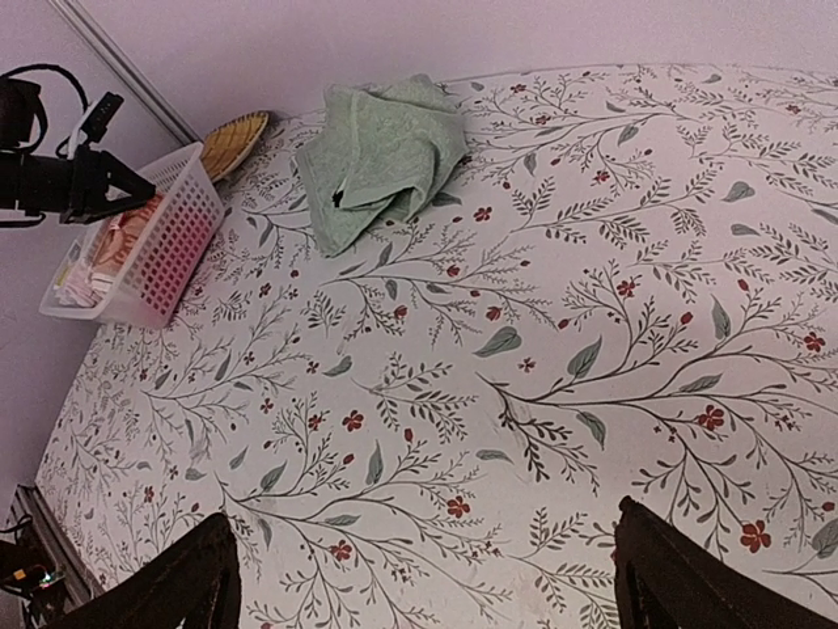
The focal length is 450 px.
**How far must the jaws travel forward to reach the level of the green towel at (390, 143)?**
approximately 15.1 in

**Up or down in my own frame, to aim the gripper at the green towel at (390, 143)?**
up

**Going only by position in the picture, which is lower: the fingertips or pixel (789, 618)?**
pixel (789, 618)

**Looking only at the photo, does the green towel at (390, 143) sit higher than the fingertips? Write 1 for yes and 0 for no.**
1

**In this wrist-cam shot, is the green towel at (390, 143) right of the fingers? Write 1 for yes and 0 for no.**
0

